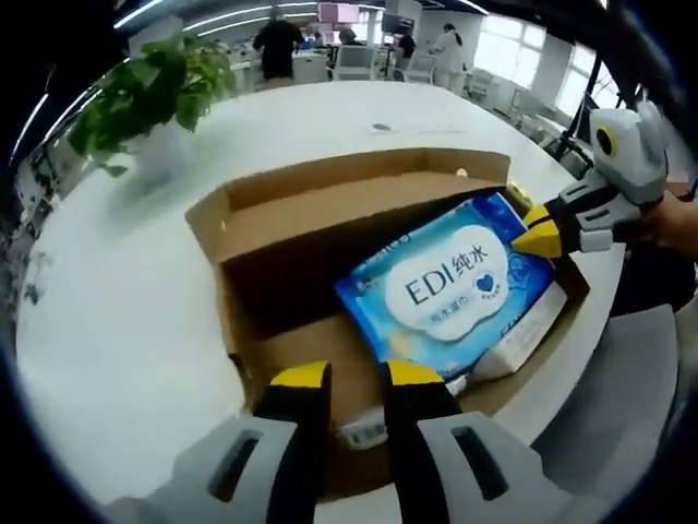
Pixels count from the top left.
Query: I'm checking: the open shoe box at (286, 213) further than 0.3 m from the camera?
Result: no
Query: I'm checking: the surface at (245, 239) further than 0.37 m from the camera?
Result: no
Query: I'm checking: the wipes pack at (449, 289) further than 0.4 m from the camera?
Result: no
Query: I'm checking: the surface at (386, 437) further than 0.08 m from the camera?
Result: yes
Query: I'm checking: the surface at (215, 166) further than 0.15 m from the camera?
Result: yes
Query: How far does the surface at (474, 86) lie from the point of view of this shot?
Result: Its depth is about 306.3 cm.
